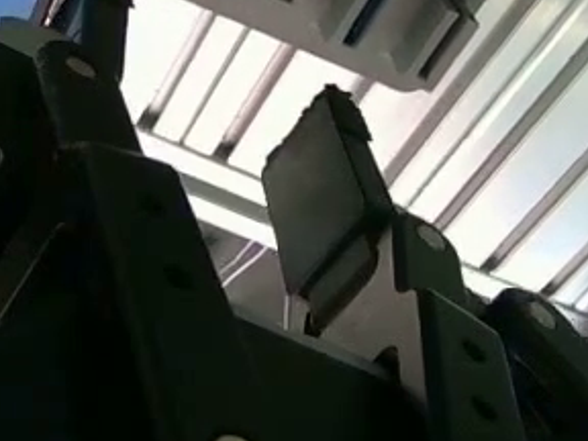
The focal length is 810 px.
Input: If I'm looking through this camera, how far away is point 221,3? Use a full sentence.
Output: The estimated depth of point 221,3 from the camera is 33.5 cm.
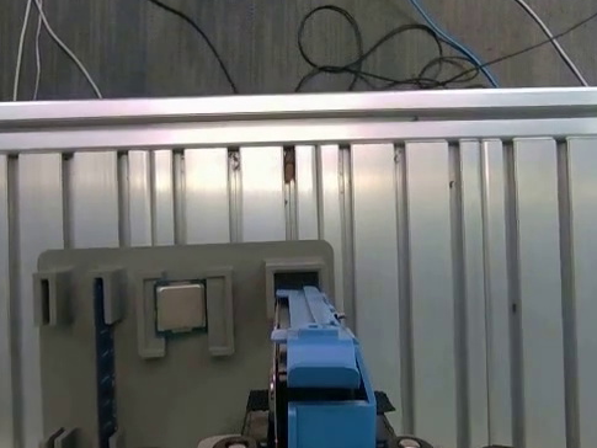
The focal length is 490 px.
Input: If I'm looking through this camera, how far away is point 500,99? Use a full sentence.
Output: The estimated depth of point 500,99 from the camera is 36.0 cm.
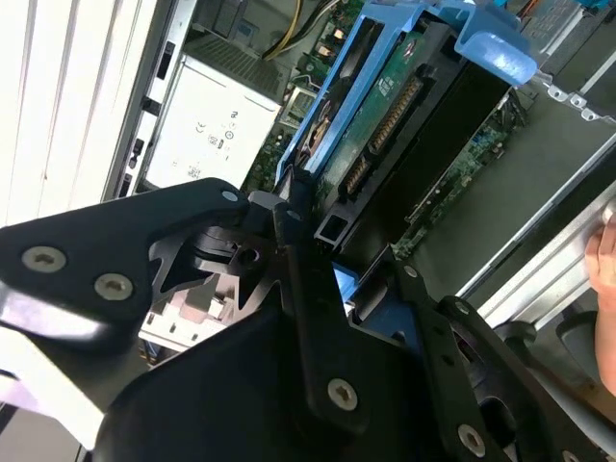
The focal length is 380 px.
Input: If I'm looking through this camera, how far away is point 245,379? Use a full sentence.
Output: The estimated depth of point 245,379 from the camera is 6.7 cm.
